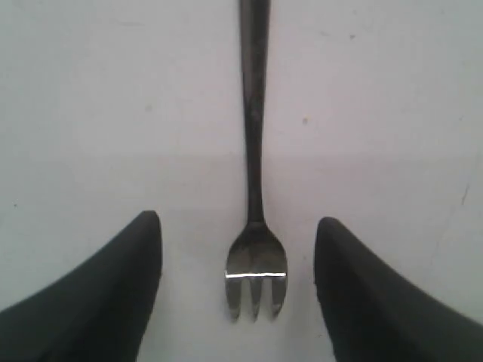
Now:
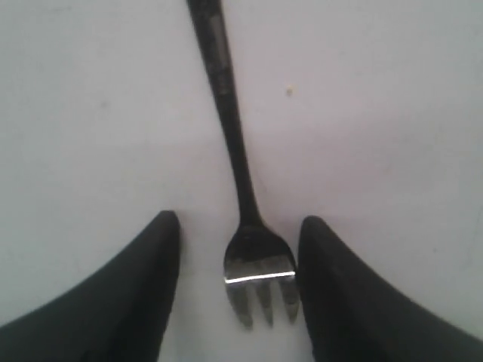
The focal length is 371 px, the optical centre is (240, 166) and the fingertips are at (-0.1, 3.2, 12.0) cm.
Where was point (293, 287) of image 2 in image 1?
[282, 287]
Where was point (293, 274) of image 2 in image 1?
[283, 275]
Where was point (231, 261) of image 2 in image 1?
[233, 258]
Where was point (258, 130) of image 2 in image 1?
[274, 150]
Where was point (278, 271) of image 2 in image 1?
[272, 271]
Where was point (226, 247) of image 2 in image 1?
[231, 245]
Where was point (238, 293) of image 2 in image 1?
[233, 288]
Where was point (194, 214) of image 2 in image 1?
[203, 216]
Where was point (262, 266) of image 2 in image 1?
[259, 265]
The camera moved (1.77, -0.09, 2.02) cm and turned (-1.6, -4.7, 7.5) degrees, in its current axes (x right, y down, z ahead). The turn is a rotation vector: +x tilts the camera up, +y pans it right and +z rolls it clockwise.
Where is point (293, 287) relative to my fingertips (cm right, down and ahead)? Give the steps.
In image 1: (282, 287)
Lens distortion: small
Corrected for the turn = (282, 287) rotated by (1.6, 4.7, -7.5) degrees = (328, 269)
Shift in x = 328 - 293 = 35 px
Pixels from centre = 328 - 240 = 88 px
Depth = (focal length * move right - pixels from centre * move ahead) / shift = (371 * 1.77 - 88 * 2.02) / 35 = (656.67 - 177.76) / 35 = 478.91 / 35 = 13.7 cm
Right of the camera = (x - centre x) * depth / focal length = (293 - 240) * 13.7 / 371 = 2.0 cm
Down from the camera = (y - centre y) * depth / focal length = (287 - 166) * 13.7 / 371 = 4.5 cm
Offset = (right, down, depth) - fingertips = (2.0, 4.5, 13.7) - (-0.1, 3.2, 12.0) = (2.1, 1.3, 1.7) cm
Between the fingers? maybe
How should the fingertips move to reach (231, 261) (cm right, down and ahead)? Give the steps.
In image 1: (233, 258)
Lens distortion: small
Corrected for the turn = (233, 258) rotated by (1.6, 4.7, -7.5) degrees = (275, 246)
Shift in x = 275 - 231 = 44 px
Pixels from centre = 275 - 240 = 35 px
Depth = (focal length * move right - pixels from centre * move ahead) / shift = (371 * 1.77 - 35 * 2.02) / 44 = (656.67 - 70.7) / 44 = 585.97 / 44 = 13.3 cm
Right of the camera = (x - centre x) * depth / focal length = (231 - 240) * 13.3 / 371 = -0.3 cm
Down from the camera = (y - centre y) * depth / focal length = (261 - 166) * 13.3 / 371 = 3.4 cm
Offset = (right, down, depth) - fingertips = (-0.3, 3.4, 13.3) - (-0.1, 3.2, 12.0) = (-0.2, 0.2, 1.3) cm
Between the fingers? maybe
